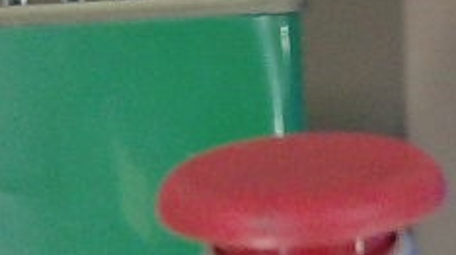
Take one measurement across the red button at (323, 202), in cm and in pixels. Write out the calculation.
True size ≈ 4.1 cm
Edges: (160, 212), (442, 196)
Size in the image = √((442 − 160)² + (212 − 196)²) = 282 px
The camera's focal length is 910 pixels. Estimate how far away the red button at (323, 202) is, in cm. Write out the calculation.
Distance from the camera = focal length × true size / size in the image = 910 × 4.1 / 282 = 13.2 cm
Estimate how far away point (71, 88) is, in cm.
24.2
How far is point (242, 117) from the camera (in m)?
0.244
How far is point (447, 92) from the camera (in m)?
0.314
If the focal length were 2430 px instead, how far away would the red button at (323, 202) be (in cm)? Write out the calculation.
Distance from the camera = focal length × true size / size in the image = 2430 × 4.1 / 282 = 35.3 cm
